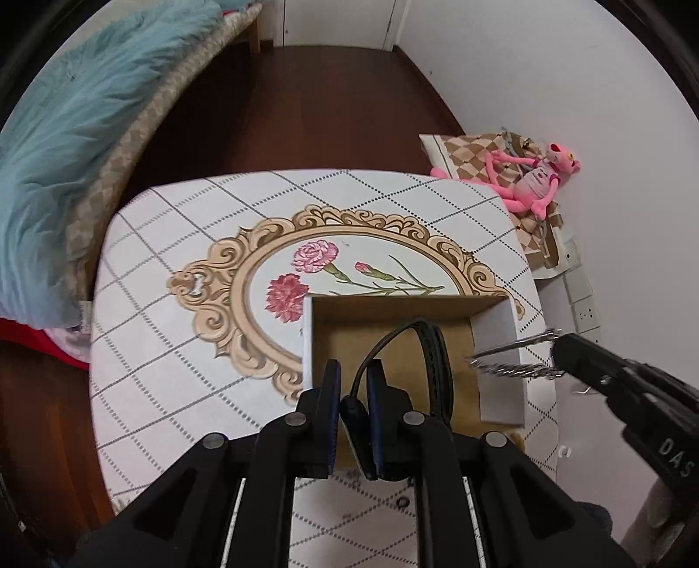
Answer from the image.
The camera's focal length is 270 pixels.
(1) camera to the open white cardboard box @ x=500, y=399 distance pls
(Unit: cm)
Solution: 21.3 centimetres
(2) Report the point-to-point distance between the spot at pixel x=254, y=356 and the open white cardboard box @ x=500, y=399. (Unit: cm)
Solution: 23.5 centimetres
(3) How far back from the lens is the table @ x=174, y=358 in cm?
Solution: 21.9 centimetres
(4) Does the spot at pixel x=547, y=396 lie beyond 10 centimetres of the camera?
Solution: yes
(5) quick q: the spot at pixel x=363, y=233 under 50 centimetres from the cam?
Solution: yes
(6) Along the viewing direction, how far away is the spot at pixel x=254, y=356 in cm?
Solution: 23.3 centimetres
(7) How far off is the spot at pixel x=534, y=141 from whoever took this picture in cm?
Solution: 61.2 centimetres
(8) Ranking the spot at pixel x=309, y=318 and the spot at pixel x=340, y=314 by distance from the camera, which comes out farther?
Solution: the spot at pixel x=340, y=314
